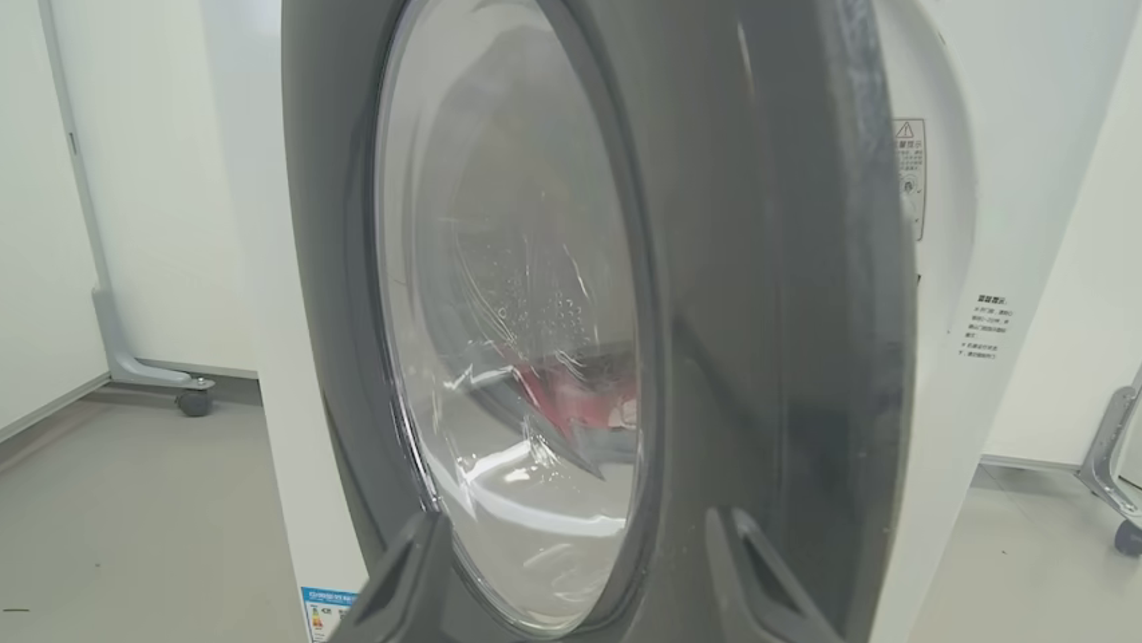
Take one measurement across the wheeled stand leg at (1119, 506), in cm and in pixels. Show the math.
True size ≈ 21.5 cm
Opposite edges: (1104, 417), (1128, 555)
Size in the image = √((1128 - 1104)² + (555 - 417)²) = 140 px
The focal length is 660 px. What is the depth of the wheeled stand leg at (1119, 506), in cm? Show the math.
Distance from the camera = focal length · true size / size in the image = 660 · 21.5 / 140 = 101.4 cm
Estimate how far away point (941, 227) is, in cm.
41.8
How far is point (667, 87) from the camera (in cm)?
11.8
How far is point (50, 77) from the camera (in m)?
0.91
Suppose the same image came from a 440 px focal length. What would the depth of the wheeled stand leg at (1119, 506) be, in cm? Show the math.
Distance from the camera = focal length · true size / size in the image = 440 · 21.5 / 140 = 67.6 cm
